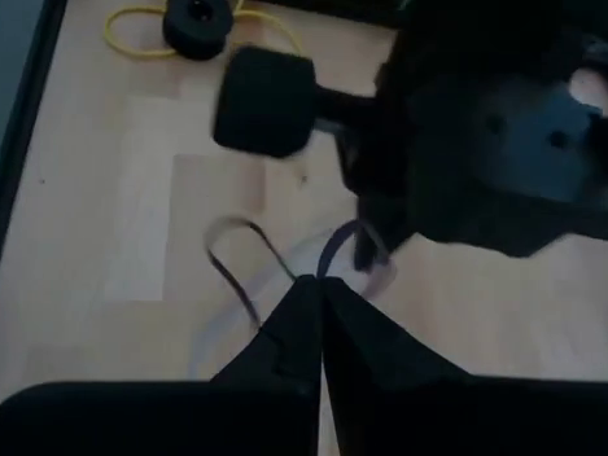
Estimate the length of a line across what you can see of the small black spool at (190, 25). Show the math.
Real size ≈ 6.9 cm
Edges: (162, 25), (232, 25)
Apparent size = 232 - 162 = 70 px
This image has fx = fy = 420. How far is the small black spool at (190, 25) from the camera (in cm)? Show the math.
Depth = focal length × real size / apparent size = 420 × 6.9 / 70 = 41.4 cm
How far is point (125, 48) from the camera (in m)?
0.417
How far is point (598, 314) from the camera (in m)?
0.427
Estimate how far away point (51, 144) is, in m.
0.358
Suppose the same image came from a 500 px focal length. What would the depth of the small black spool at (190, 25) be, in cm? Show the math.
Depth = focal length × real size / apparent size = 500 × 6.9 / 70 = 49.3 cm
